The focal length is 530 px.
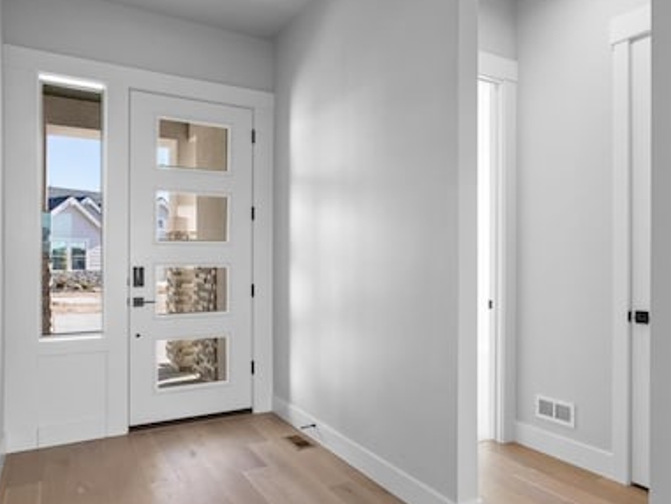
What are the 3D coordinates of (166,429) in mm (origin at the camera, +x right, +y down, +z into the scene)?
(-1210, 1286, 3889)

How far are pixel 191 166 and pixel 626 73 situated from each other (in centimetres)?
299

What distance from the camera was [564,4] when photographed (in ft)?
10.7

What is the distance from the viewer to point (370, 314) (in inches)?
118

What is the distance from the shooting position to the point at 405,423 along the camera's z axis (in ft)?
8.73

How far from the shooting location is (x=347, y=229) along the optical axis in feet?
10.7

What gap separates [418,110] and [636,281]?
1.52 m

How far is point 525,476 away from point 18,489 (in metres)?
2.76

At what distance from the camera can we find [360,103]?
3175 mm

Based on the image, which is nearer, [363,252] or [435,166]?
[435,166]

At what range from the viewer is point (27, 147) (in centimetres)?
359

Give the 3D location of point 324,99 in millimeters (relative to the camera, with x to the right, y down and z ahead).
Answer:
(-58, -1005, 3605)

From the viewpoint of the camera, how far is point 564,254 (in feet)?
10.6

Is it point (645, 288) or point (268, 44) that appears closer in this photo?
point (645, 288)

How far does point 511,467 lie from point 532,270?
1257 mm

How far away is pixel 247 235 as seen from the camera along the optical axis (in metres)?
4.30

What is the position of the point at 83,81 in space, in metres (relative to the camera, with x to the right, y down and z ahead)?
(-1.67, -1.13, 3.78)

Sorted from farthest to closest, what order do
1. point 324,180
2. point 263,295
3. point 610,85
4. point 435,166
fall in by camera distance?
point 263,295 > point 324,180 > point 610,85 > point 435,166

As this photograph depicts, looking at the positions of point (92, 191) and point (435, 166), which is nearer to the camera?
point (435, 166)

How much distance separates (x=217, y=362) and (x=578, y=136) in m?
3.04

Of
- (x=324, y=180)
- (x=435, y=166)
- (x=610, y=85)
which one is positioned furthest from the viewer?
(x=324, y=180)

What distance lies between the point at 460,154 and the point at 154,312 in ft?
8.52

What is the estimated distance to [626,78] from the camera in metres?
2.86
